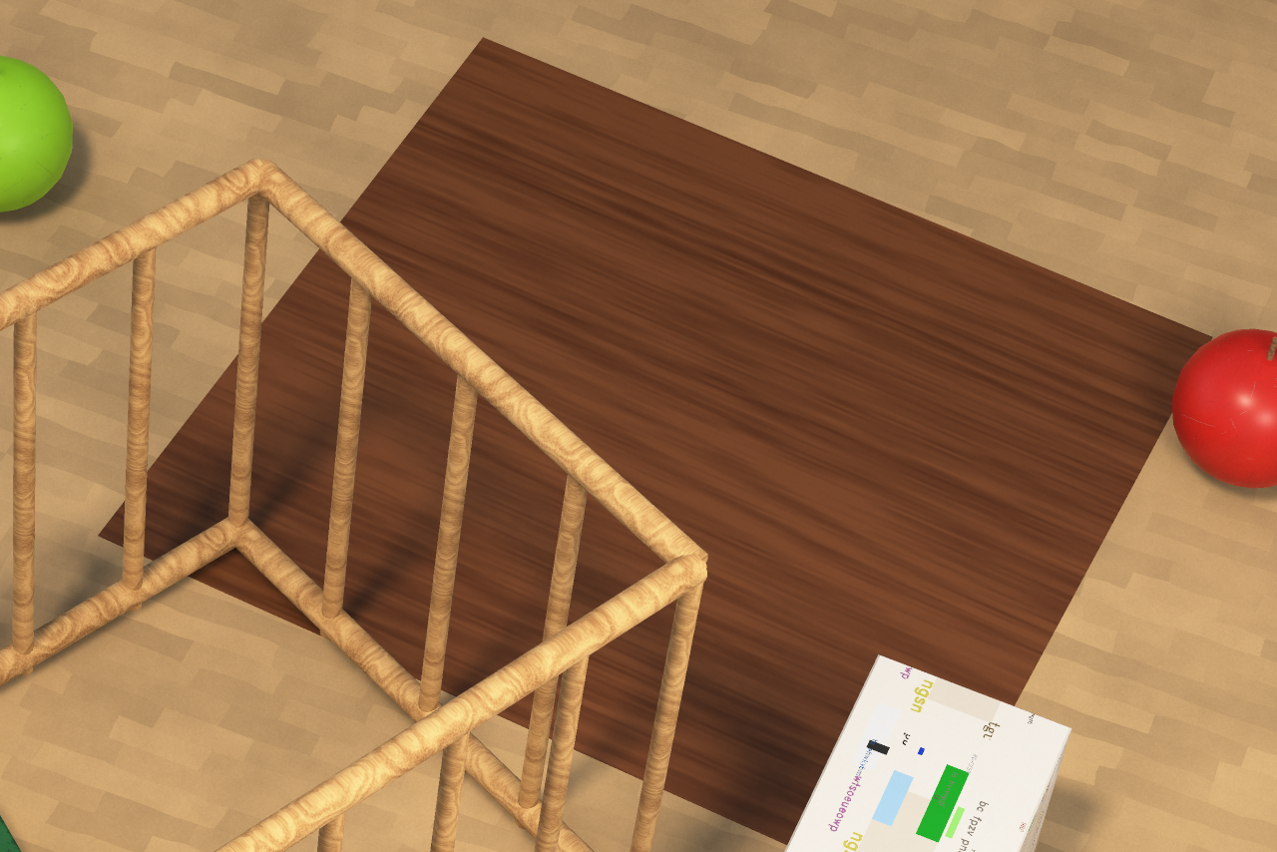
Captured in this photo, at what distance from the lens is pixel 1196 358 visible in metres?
1.552

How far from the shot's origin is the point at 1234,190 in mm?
1677

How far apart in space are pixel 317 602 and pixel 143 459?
92 millimetres

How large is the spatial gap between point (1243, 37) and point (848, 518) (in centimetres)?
33.1

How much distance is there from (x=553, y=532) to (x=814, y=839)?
0.695ft

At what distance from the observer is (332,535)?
4.694ft

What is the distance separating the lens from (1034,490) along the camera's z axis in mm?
1556

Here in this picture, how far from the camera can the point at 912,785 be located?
1367 mm

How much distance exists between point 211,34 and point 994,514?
377mm

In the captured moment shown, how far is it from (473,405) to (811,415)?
27.1cm

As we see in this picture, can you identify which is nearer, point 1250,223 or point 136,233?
point 136,233

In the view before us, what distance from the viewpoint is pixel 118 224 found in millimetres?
1595

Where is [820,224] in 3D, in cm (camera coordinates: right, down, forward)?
(7.1, -7.9, 163.7)

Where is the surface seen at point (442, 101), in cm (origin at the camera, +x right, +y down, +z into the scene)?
(-7.8, -12.9, 166.0)

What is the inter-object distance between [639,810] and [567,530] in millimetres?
106

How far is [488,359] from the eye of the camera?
4.296 ft

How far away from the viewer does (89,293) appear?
1.569 metres

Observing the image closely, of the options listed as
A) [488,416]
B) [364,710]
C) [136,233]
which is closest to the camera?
[136,233]

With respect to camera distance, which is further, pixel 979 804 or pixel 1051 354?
pixel 1051 354

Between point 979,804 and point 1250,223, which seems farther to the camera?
point 1250,223

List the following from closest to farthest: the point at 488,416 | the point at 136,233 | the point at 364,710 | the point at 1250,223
1. the point at 136,233
2. the point at 364,710
3. the point at 488,416
4. the point at 1250,223

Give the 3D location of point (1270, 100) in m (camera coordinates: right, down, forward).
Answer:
(0.259, -0.133, 1.716)

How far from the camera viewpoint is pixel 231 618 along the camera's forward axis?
4.834ft
